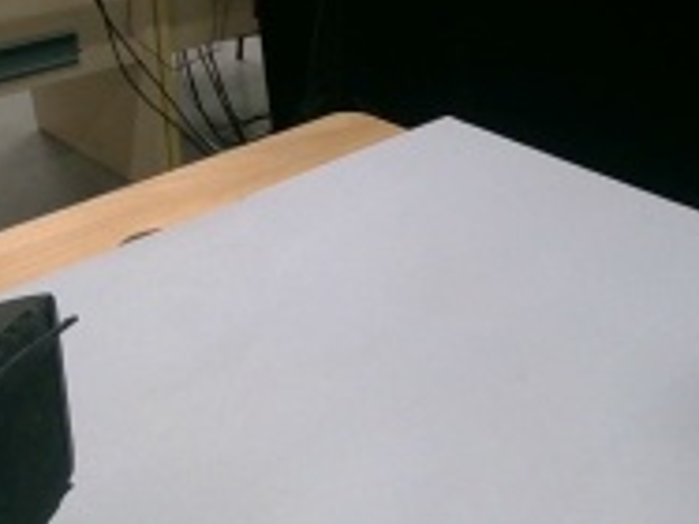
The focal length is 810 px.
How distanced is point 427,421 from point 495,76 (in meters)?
1.20

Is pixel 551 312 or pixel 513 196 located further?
pixel 513 196

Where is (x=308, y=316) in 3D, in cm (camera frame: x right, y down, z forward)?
(-2.0, 2.7, 40.3)

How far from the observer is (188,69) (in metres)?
1.79

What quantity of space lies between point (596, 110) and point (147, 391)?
108.7 centimetres

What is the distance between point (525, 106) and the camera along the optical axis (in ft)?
4.64

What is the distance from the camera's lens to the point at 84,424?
33.6 centimetres

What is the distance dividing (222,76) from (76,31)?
511 mm

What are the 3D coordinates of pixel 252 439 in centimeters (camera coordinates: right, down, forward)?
(-4.0, 7.2, 32.9)

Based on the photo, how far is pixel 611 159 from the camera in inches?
50.49

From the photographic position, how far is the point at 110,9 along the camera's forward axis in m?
1.53

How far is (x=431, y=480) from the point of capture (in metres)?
0.31

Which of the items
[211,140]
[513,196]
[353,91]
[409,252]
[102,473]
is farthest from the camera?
[211,140]

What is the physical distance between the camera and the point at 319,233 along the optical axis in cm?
47.1

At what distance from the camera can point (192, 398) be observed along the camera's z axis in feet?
1.15

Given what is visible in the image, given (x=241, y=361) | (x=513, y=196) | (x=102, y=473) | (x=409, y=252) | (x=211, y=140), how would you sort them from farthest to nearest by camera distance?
(x=211, y=140)
(x=513, y=196)
(x=409, y=252)
(x=241, y=361)
(x=102, y=473)

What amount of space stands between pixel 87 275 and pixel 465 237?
8.27 inches

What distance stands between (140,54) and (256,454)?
4.718 feet

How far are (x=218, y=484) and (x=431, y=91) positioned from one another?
4.559 ft

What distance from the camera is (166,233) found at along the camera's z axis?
0.47m

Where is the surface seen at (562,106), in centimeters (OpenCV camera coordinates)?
(35.2, -25.6, 134.3)

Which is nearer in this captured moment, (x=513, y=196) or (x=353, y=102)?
(x=513, y=196)

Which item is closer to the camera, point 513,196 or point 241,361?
point 241,361
